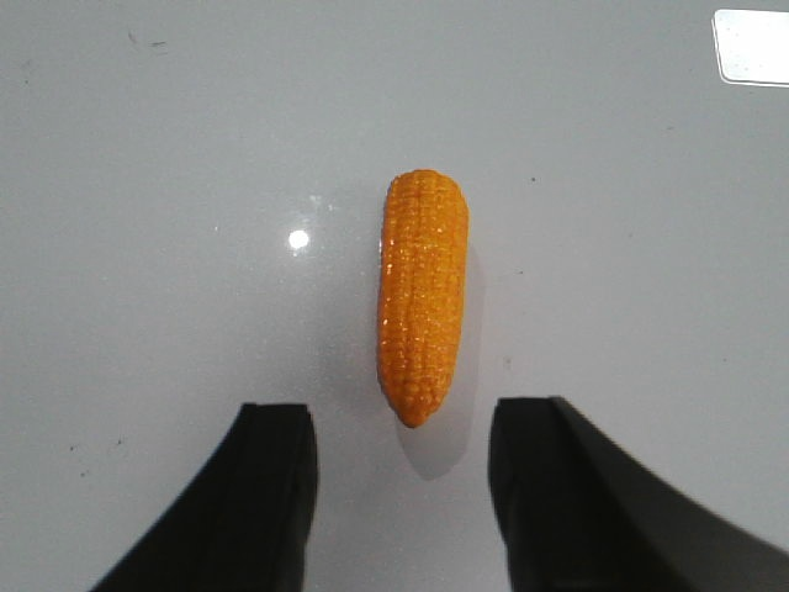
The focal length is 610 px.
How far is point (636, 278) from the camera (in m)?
0.335
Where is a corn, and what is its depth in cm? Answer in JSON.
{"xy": [425, 218], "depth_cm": 30.7}
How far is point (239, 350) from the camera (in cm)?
32.5
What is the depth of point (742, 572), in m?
0.065
